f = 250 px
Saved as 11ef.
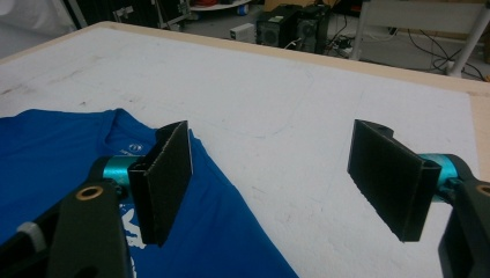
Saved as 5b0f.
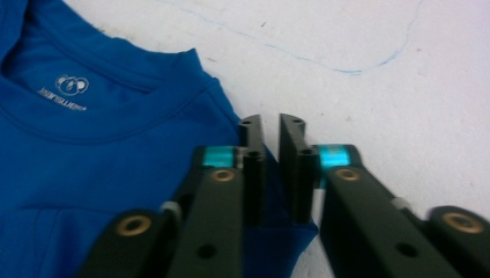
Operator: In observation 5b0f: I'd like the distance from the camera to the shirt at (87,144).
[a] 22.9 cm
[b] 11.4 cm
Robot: b
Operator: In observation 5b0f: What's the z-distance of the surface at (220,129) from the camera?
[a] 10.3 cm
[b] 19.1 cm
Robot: a
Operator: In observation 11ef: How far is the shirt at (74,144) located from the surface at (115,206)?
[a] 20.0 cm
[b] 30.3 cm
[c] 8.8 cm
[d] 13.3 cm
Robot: b
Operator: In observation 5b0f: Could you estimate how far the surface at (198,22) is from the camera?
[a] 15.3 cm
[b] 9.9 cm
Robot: a
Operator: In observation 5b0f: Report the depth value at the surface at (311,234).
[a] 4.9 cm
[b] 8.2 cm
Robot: b
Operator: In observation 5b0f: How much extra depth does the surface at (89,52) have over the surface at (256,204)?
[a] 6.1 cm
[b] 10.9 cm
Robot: a
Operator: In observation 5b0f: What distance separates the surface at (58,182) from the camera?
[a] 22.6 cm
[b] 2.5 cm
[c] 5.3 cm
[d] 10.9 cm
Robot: d
